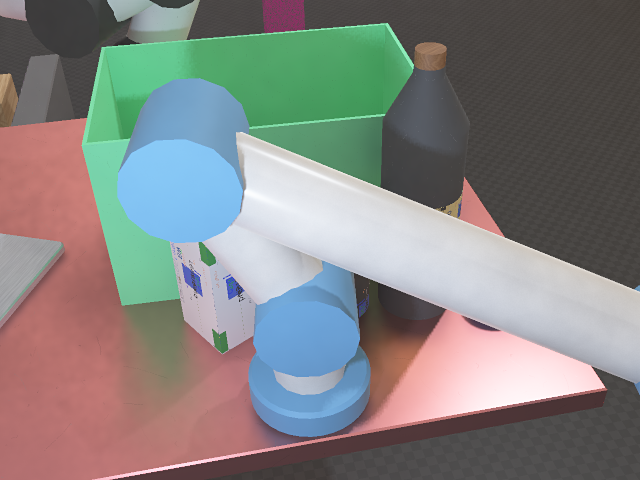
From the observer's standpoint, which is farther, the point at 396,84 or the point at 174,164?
the point at 396,84

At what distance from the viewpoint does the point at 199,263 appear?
761 millimetres

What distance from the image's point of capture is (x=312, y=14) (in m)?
3.50

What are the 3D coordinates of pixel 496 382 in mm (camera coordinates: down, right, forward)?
(150, 185, 779)

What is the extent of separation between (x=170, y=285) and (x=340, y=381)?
0.26 meters

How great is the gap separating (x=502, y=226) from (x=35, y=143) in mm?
1342

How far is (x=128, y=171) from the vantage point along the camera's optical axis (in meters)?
0.55

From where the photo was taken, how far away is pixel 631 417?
5.133ft

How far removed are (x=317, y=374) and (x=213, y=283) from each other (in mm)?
152

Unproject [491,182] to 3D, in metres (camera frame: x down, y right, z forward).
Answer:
(-0.178, 0.532, 2.302)

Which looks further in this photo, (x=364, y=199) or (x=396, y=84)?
(x=396, y=84)

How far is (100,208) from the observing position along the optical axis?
0.81 meters

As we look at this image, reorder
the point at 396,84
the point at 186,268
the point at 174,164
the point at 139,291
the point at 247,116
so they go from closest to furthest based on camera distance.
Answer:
the point at 174,164
the point at 186,268
the point at 139,291
the point at 396,84
the point at 247,116

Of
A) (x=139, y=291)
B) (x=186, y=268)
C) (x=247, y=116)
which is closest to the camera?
(x=186, y=268)

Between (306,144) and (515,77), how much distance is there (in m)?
2.30

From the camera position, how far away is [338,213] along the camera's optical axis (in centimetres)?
57.7

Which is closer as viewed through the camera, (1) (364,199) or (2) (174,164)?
(2) (174,164)

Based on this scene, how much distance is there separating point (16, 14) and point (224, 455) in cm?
71.1

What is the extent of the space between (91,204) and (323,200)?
0.59m

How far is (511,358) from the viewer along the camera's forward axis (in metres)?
0.81

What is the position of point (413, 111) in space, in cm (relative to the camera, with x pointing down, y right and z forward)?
(-12.4, 9.0, 71.8)

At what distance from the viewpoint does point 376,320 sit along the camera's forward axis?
33.83 inches

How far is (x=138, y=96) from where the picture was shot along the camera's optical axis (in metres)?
1.01
